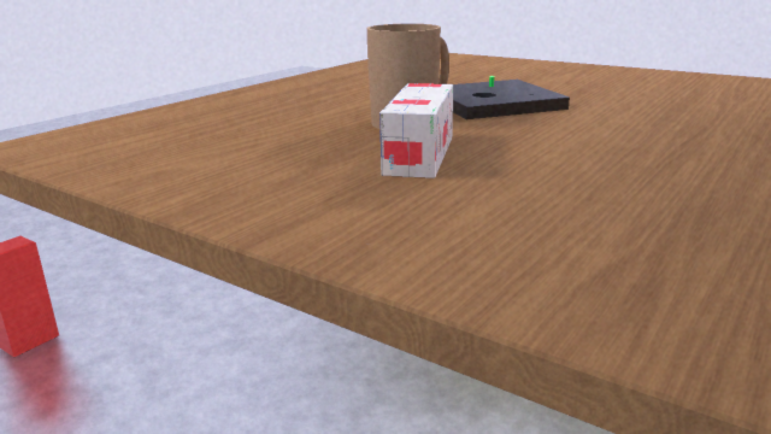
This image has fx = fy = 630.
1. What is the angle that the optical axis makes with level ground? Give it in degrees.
23°
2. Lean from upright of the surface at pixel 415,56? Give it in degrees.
1°
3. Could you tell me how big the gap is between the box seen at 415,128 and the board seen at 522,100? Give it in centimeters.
8 cm
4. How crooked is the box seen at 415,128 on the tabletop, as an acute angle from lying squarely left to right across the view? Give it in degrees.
78°
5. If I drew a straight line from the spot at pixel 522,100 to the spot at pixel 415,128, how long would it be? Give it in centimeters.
26 cm
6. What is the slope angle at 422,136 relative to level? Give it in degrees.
90°
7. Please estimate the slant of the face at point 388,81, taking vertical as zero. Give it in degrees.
2°
